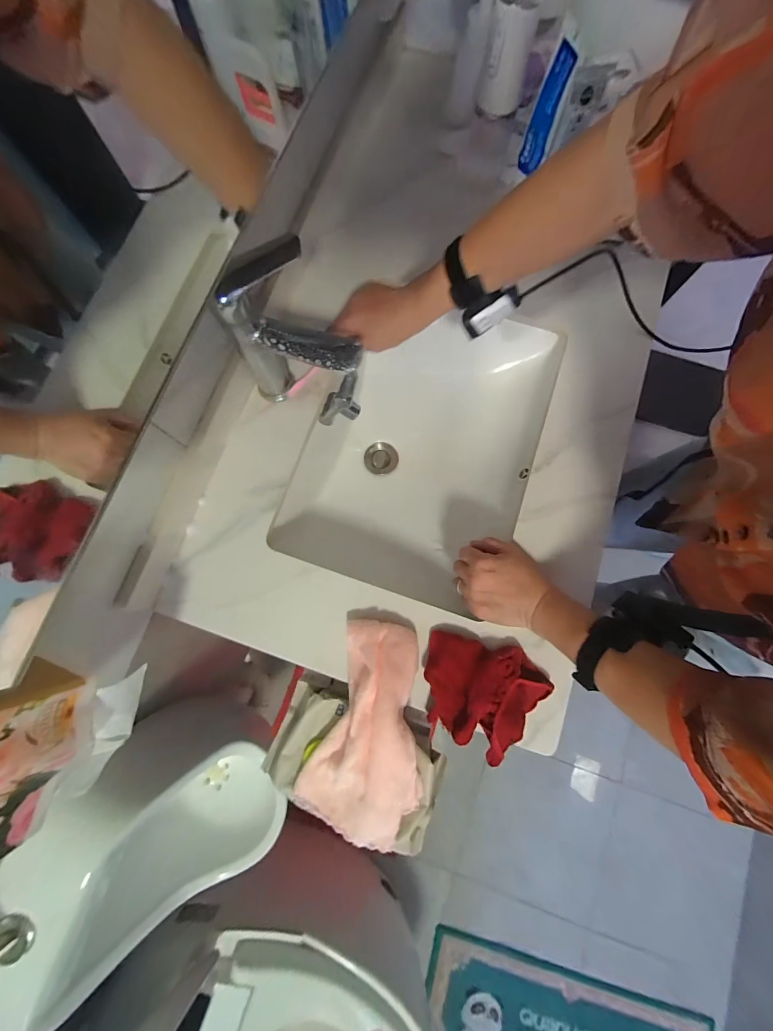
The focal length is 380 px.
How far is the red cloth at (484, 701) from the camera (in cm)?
42.8
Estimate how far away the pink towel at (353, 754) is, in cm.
41.5
